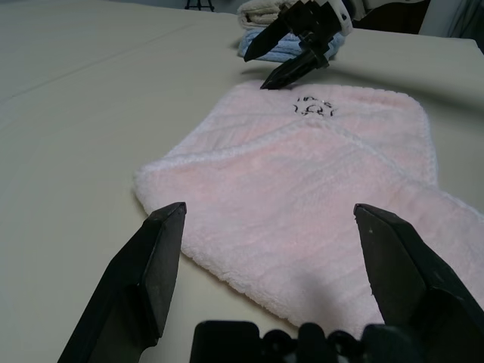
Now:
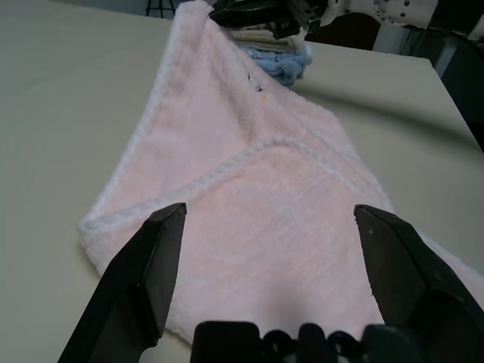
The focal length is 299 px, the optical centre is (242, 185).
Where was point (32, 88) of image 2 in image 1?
[82, 68]
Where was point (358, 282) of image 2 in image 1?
hidden
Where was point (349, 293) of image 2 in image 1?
hidden
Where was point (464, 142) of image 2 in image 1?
out of view
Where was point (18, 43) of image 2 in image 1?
[69, 29]
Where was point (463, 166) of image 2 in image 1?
out of view
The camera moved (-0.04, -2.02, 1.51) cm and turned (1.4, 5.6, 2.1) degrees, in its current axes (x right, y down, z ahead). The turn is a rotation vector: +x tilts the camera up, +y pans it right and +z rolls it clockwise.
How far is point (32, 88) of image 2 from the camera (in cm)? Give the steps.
Same point in image 1: (82, 68)
Lens distortion: small
Corrected for the turn = (82, 68) rotated by (-1.4, -5.6, -2.1) degrees = (40, 76)
Disparity in y = 76 − 88 = -12 px
Pixels from centre = 76 − 185 = -109 px
Depth = (focal length × move down − pixels from centre × move ahead) ÷ disparity = (299 × (-2.02) − (-109) × 1.51) ÷ (-12) = (-603.98 − (-164.59)) ÷ (-12) = -439.39 ÷ (-12) = 36.6 cm
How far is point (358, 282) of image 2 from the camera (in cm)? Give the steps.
Same point in image 1: hidden, so can't triangulate
Estimated depth ≈ 19.7 cm
